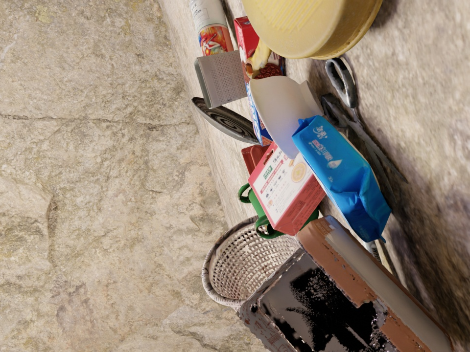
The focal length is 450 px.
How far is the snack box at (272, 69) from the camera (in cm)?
72.6
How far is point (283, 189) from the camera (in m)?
0.647
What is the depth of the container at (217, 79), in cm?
81.6
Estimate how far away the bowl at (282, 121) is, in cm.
58.2
